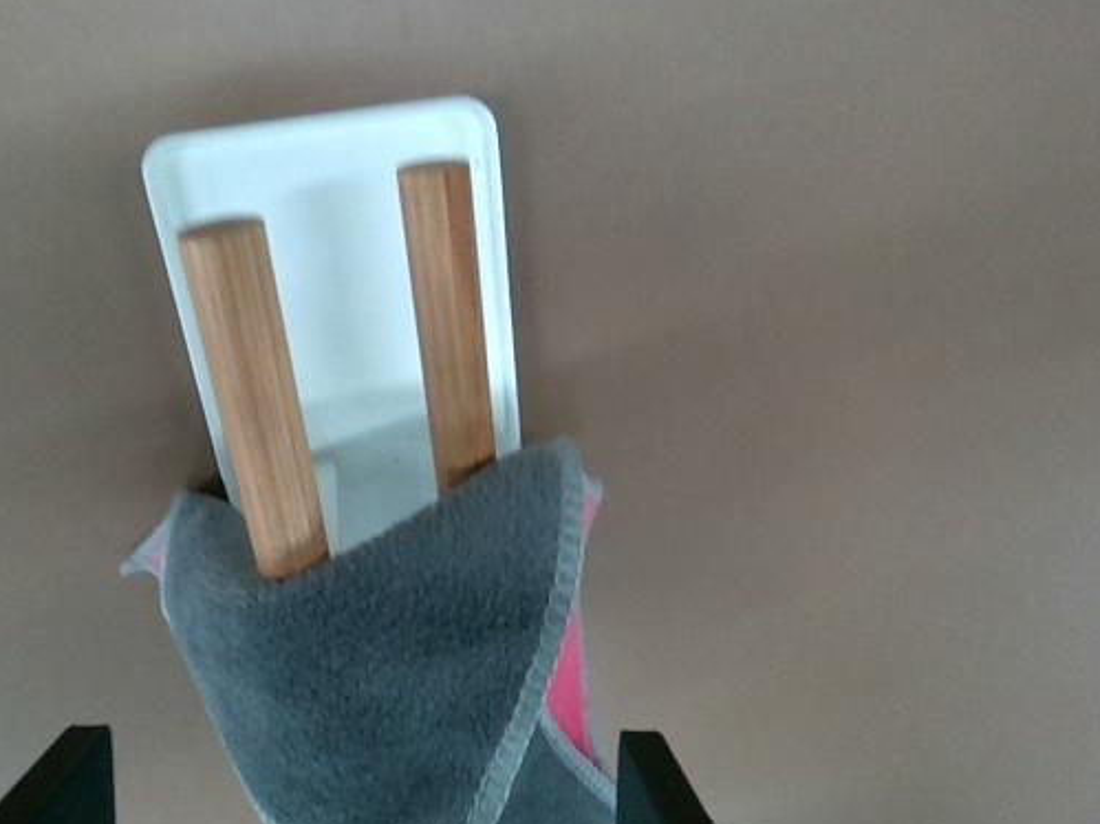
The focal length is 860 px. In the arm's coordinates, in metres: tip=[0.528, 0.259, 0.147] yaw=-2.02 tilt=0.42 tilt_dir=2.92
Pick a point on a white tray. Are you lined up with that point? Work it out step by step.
White tray: at (311, 172)
Where the gripper would land: (367, 703)
Error right in the picture: about -0.007 m
Error up in the picture: about 0.076 m
Picture right, in the arm's axes = (cos(yaw), sin(yaw)) = (cos(-2.02), sin(-2.02)) = (-0.434, -0.901)
Picture up, in the arm's axes = (-sin(yaw), cos(yaw)) = (0.901, -0.434)
Move = error right * picture right + error up * picture up = -0.007 * (-0.434, -0.901) + 0.076 * (0.901, -0.434) = (0.072, -0.027) m
Target = tip + move = (0.528, 0.259) + (0.072, -0.027) = (0.600, 0.232) m
Length of the move = sqrt(0.072^2 + (-0.027)^2) = 0.077 m
Lined up (within 0.02 m)? 0.077 >= 0.02, so no
